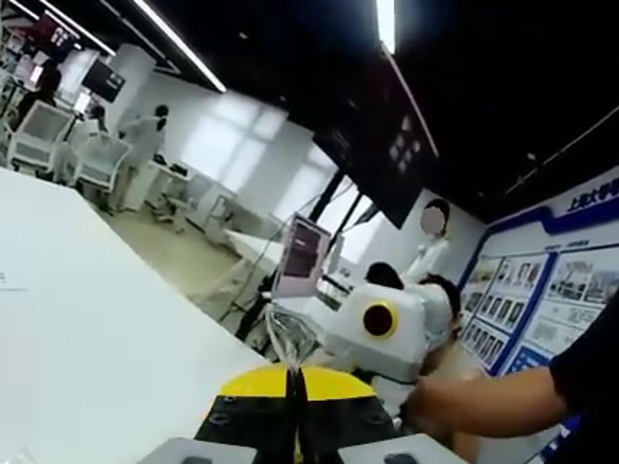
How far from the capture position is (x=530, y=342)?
5.486ft

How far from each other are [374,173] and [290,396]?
858 mm

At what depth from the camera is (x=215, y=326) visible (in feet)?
2.337

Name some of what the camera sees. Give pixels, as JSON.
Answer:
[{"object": "white table", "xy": [2, 337]}]

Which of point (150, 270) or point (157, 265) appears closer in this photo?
point (150, 270)

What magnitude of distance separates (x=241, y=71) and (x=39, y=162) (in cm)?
359.7

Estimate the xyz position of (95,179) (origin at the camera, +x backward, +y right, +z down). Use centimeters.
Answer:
(-247.7, -212.3, -51.3)

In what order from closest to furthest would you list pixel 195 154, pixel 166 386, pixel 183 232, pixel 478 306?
pixel 166 386, pixel 478 306, pixel 183 232, pixel 195 154

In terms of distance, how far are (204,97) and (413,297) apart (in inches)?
238.23

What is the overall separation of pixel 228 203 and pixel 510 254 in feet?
13.358

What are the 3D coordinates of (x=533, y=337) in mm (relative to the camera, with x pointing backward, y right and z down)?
(-1661, 1609, 768)

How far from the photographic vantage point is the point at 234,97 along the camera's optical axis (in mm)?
5186

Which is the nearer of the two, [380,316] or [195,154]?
[380,316]

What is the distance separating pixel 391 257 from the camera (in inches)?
178.50

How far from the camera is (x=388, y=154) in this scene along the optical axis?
2.926ft

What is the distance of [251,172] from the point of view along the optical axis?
4920mm

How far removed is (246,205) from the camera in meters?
4.827

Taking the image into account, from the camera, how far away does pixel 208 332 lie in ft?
2.163
